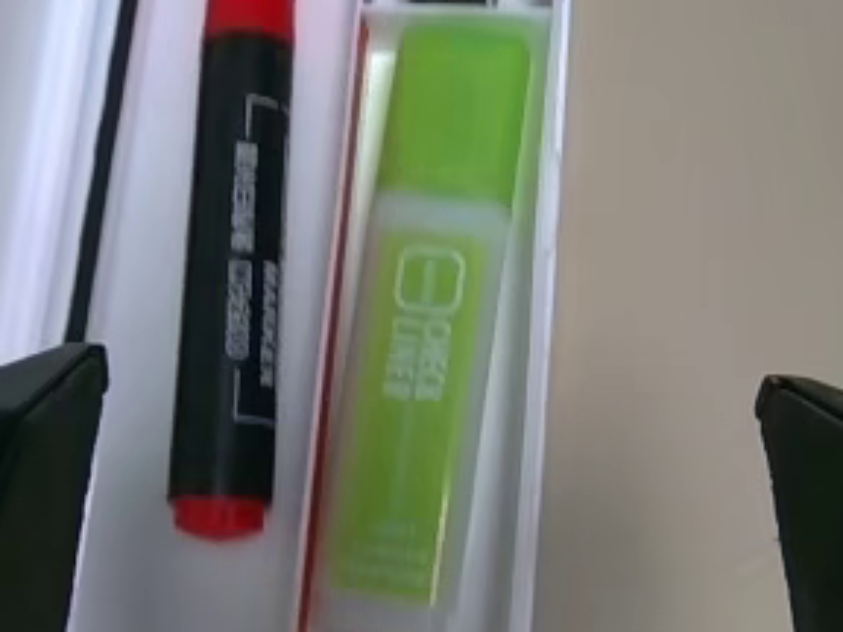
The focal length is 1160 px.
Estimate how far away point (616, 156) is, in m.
0.218
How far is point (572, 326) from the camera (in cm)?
21.1
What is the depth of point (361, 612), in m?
0.198
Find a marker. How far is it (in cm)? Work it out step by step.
Position in the image: (223, 449)
Edges: (191, 215), (281, 221)
Size in the image = √((281 − 191)² + (221 − 215)²) = 90 px
True size ≈ 1.6 cm
Depth = focal length × true size ÷ size in the image = 1160 × 1.6 ÷ 90 = 20.6 cm
